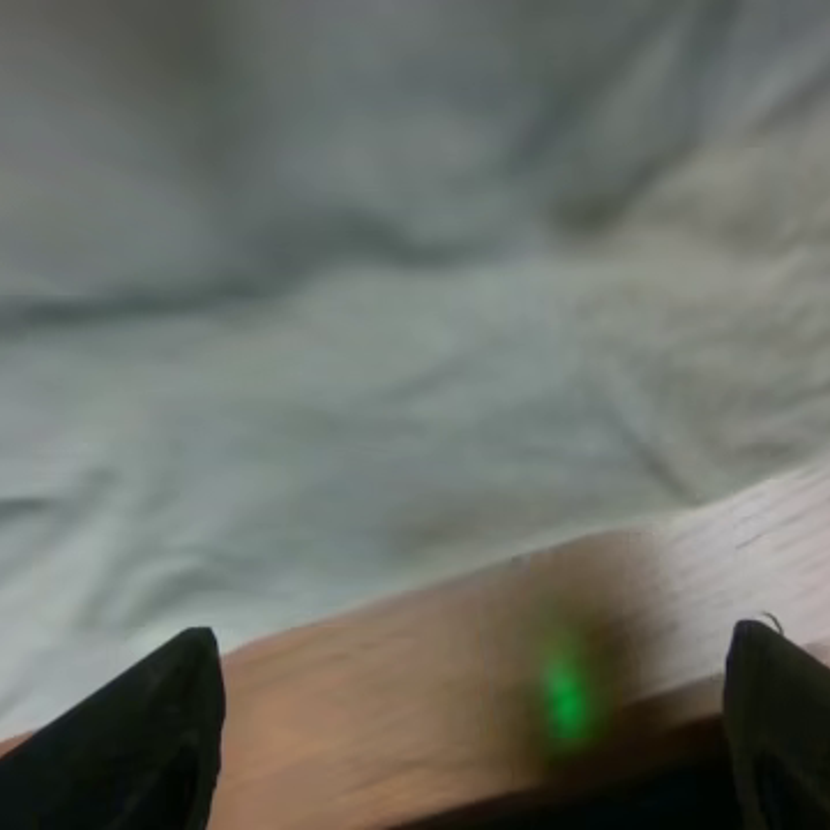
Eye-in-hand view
### Where do I need to move, side to side and up and down, to be pointing at the white garment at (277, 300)? Reply in plain English.
1.3 in to the left and 1.3 in up to line up with the white garment.

### How far away along the pointing direction is the white garment from the gripper fingertips? Tell me briefly.
2.2 in or so.

